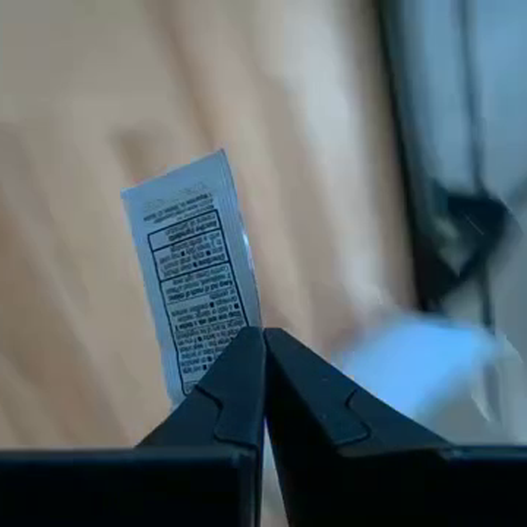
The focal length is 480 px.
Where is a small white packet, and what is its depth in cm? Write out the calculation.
Pixel: (182, 207)
Edges: (147, 289), (252, 264)
Size in the image = sqrt((252 - 147)**2 + (289 - 264)**2) = 108 px
Real size ~ 2.8 cm
Depth = focal length * real size / size in the image = 480 * 2.8 / 108 = 12.4 cm
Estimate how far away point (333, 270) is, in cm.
33.4
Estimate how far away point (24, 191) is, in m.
0.219
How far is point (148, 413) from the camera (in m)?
0.282
